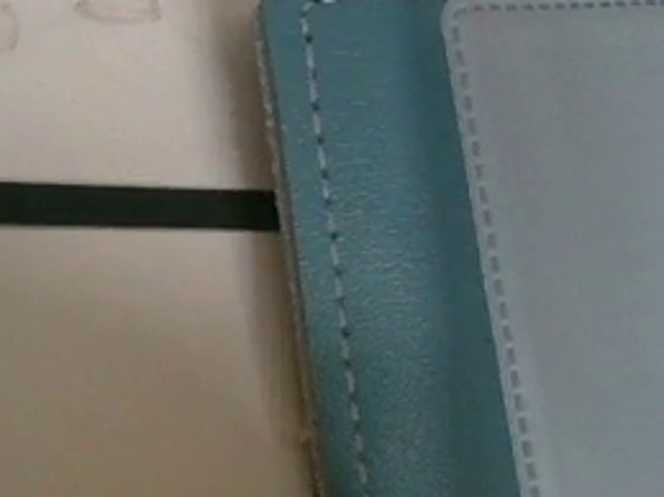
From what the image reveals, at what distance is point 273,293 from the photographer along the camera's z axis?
0.097 meters

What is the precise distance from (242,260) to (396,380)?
19 millimetres

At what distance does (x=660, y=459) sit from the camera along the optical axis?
11.0cm

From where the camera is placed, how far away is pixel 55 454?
8.7cm

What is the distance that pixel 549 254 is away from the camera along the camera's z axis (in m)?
0.105

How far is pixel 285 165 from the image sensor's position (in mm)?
91

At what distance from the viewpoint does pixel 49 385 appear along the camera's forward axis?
0.087 meters

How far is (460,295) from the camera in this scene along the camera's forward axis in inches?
3.94

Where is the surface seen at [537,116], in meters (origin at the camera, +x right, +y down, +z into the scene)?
(0.021, -0.014, 0.105)

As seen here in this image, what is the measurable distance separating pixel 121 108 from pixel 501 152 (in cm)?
3.8

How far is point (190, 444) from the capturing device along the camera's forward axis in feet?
0.302

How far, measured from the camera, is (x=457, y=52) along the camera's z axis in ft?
0.331

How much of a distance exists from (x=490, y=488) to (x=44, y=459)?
1.69 inches

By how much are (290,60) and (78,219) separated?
24mm

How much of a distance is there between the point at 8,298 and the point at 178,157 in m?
0.020

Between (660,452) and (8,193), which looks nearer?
(8,193)

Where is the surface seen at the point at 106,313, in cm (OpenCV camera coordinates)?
(-2.0, 0.6, 9.0)

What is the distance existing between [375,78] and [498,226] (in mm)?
20

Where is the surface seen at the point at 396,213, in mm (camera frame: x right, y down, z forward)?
(6, -3, 97)

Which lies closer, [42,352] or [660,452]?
[42,352]
